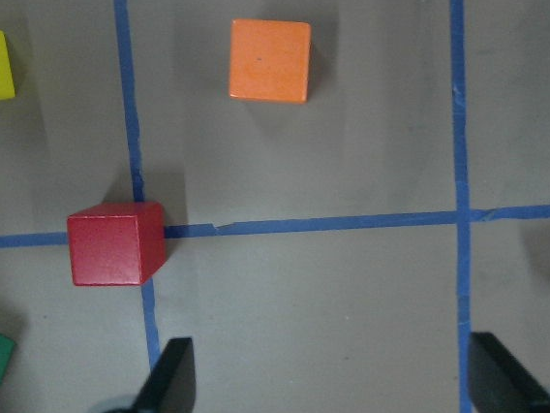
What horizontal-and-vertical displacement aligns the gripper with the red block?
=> Left: 0.131 m; up: 0.005 m
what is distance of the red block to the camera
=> 0.299 m
